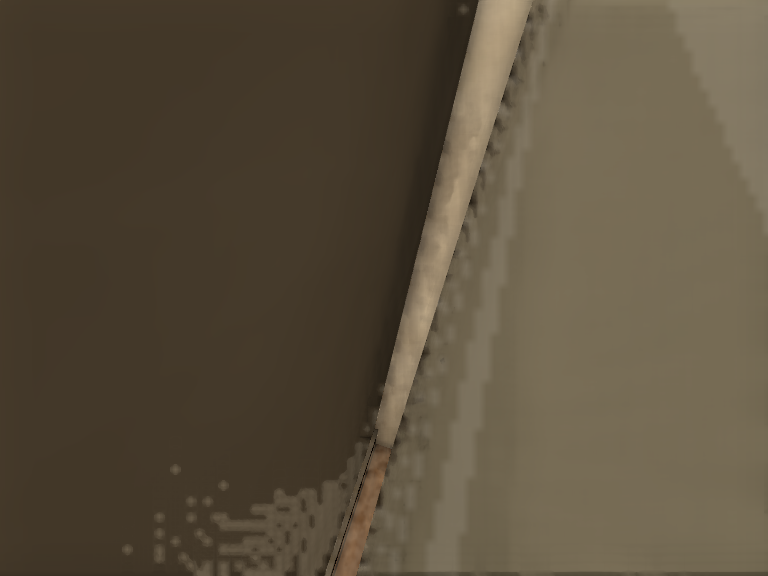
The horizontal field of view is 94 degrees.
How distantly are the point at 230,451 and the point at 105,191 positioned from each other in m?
0.117

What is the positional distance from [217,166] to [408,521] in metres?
0.179

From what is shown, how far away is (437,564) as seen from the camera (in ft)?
0.301

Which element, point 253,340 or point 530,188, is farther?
point 253,340

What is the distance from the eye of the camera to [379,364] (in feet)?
2.350

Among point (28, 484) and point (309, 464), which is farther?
point (309, 464)

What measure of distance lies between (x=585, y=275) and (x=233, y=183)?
87 millimetres

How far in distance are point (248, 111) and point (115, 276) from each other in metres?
0.053

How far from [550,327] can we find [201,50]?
0.087 meters

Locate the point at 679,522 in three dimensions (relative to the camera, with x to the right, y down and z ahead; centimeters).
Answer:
(2.0, 1.6, 2.5)

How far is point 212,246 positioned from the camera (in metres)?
0.096

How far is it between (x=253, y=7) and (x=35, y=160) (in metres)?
0.062

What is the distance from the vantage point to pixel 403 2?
196 mm

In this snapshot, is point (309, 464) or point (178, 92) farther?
point (309, 464)

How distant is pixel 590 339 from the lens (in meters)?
0.046

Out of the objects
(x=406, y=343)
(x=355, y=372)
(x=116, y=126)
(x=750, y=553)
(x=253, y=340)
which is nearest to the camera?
(x=750, y=553)

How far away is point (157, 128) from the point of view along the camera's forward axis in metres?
0.069

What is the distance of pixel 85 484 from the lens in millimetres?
77

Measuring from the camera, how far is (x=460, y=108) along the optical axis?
656 mm

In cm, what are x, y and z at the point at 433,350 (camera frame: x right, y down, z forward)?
(5.8, 7.4, 42.6)

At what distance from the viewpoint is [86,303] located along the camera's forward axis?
0.066m

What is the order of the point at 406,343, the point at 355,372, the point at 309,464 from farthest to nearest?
the point at 406,343 → the point at 355,372 → the point at 309,464

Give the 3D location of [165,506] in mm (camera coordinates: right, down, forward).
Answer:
(-67, 67, 110)
